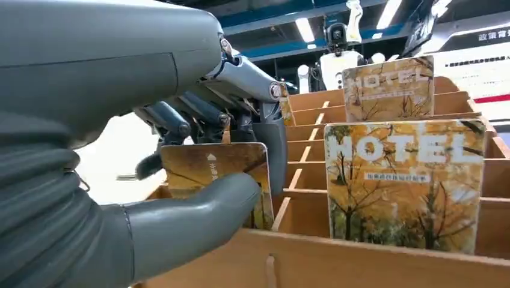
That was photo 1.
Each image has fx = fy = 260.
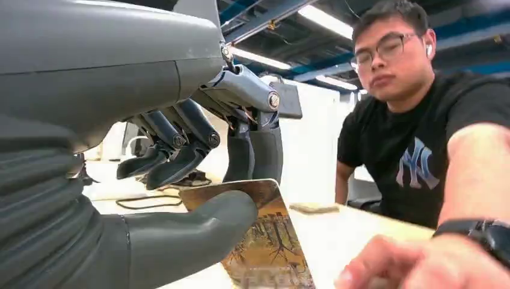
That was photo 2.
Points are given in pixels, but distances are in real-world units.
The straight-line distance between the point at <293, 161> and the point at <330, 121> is 13 cm.
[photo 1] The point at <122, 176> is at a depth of 64 cm.
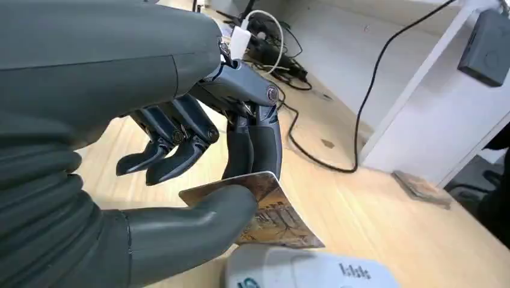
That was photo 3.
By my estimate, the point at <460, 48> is 32 cm from the camera.
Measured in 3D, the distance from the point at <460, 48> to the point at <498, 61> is 5 cm.
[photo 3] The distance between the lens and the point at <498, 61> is 27 cm.
